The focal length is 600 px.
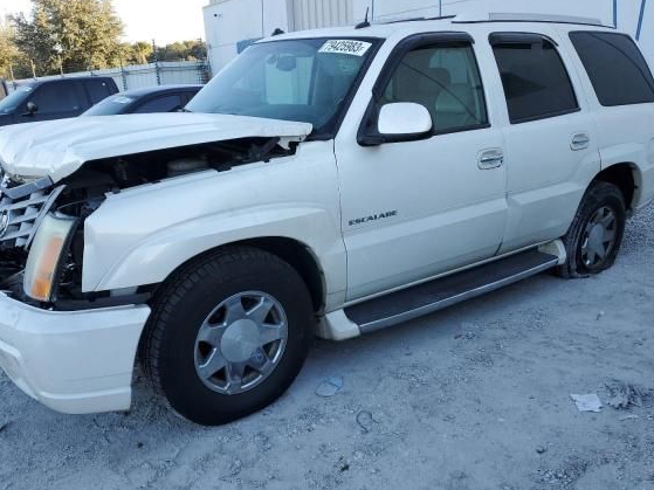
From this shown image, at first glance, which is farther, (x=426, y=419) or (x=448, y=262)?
(x=448, y=262)

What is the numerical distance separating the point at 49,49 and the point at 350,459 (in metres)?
42.0

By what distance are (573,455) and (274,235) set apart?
165 centimetres

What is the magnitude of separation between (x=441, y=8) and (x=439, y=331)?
8571 millimetres

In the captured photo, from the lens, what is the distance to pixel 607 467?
255 centimetres

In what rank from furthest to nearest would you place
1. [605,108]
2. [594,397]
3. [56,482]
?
1. [605,108]
2. [594,397]
3. [56,482]

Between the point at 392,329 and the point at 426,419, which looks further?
the point at 392,329

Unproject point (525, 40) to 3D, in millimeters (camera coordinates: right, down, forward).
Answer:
(1303, -1342, 3942)

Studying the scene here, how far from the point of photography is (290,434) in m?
2.85

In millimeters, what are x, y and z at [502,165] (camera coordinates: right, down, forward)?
(1073, -486, 3676)

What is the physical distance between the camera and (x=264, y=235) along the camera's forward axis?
278 centimetres

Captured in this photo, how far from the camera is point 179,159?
111 inches

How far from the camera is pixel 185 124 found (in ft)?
9.38

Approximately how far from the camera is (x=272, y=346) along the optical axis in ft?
9.84

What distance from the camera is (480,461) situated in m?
2.62

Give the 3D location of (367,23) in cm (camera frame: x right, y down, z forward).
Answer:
(25, -134, 363)

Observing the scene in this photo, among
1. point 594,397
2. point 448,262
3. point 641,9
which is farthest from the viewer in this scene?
point 641,9

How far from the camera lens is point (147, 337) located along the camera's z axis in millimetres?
2618

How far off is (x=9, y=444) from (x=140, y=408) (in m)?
0.63

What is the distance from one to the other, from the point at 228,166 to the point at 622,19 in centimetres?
808

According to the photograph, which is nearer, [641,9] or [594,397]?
[594,397]

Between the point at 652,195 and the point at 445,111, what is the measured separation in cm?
247

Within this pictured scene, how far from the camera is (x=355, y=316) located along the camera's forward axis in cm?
328
